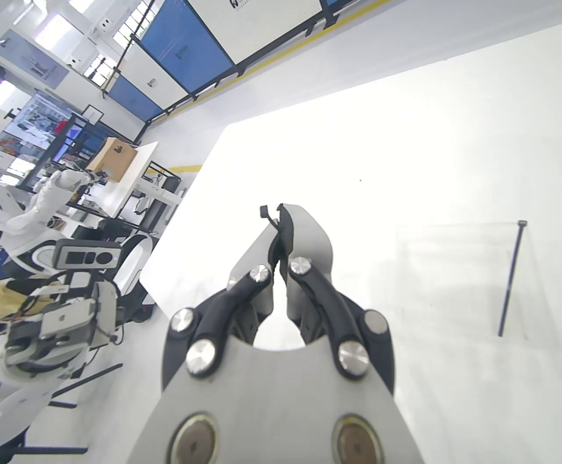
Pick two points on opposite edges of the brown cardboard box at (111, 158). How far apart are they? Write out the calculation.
Actual span ≈ 30.0 cm
Opposite edges: (104, 171), (122, 142)
Span in the image = sqrt((122 - 104)^2 + (171 - 142)^2) = 34 px
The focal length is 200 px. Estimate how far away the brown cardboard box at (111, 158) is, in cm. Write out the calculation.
Depth = focal length * actual span / span in the image = 200 * 30.0 / 34 = 176.5 cm
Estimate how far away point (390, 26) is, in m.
1.447
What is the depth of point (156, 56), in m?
2.936
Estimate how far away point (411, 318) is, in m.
0.207
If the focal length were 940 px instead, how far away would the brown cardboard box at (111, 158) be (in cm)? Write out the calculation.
Depth = focal length * actual span / span in the image = 940 * 30.0 / 34 = 829.4 cm
